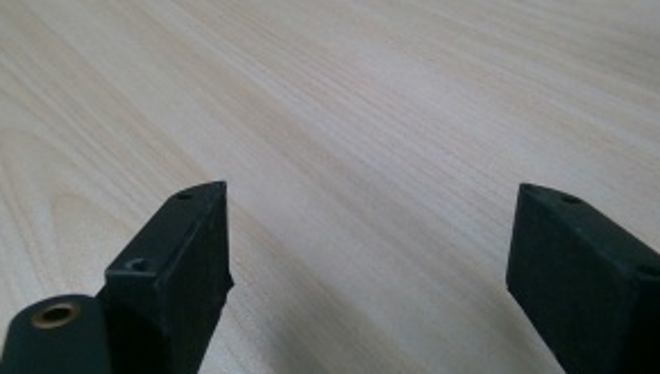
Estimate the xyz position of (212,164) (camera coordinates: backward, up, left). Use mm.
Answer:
(-147, 7, 35)

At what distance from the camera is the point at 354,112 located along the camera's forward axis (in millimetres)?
149

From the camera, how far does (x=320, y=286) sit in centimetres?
12.1

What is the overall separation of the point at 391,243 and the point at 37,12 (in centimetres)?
18.5

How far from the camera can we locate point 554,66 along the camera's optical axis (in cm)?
14.6

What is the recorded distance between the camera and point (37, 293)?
0.13 metres

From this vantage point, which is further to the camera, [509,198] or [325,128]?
[325,128]

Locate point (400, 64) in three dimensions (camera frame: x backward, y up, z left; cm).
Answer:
(-15.6, 3.9, -2.2)

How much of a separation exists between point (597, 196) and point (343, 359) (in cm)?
7.4

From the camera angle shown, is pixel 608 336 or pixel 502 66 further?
pixel 502 66

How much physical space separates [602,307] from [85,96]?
0.17 metres

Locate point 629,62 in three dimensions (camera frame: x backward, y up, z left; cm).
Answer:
(-14.2, 3.6, -8.6)

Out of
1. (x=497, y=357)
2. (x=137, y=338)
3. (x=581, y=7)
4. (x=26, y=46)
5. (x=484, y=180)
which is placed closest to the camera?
(x=137, y=338)

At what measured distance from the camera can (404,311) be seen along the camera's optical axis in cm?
11.5

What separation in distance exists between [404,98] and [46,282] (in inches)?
4.51

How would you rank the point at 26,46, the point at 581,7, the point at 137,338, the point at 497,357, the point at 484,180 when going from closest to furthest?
the point at 137,338 < the point at 497,357 < the point at 484,180 < the point at 581,7 < the point at 26,46

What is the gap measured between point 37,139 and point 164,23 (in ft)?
0.21

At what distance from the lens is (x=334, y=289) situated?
0.396ft

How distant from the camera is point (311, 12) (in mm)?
177

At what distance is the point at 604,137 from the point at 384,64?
2.62 inches

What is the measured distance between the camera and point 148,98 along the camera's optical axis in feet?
0.55

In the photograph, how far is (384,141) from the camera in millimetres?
141
